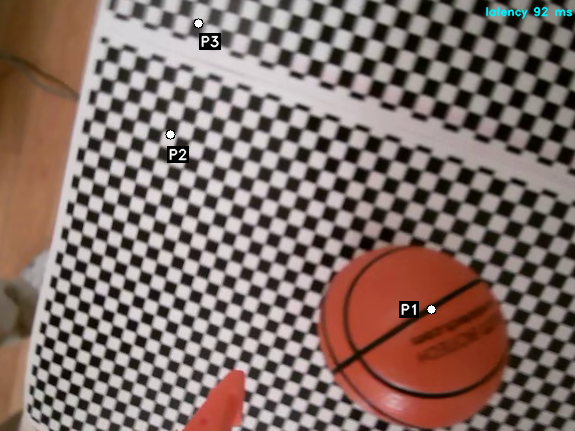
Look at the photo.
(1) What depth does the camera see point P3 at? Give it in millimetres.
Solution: 130 millimeters
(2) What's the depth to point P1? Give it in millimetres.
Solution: 85 millimeters
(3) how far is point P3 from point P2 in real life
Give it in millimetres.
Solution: 45 millimeters
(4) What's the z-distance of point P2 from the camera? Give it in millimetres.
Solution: 138 millimeters
